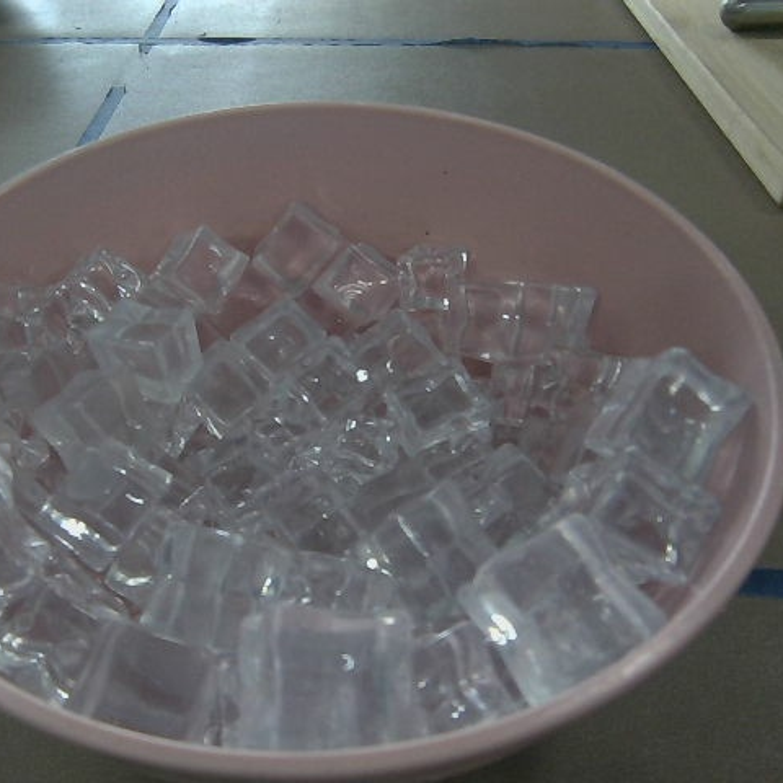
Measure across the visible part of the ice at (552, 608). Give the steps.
Physical size ≈ 2.5 cm
Edges: (496, 648), (614, 567)
Size in the image = sqrt((614 - 496)^2 + (648 - 567)^2) = 143 px
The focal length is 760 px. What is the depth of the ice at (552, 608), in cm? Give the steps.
Depth = focal length * physical size / size in the image = 760 * 2.5 / 143 = 13.3 cm
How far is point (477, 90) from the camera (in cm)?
45.6
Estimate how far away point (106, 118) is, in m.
0.450
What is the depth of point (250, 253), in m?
0.253
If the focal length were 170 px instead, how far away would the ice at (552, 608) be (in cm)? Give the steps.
Depth = focal length * physical size / size in the image = 170 * 2.5 / 143 = 3.0 cm
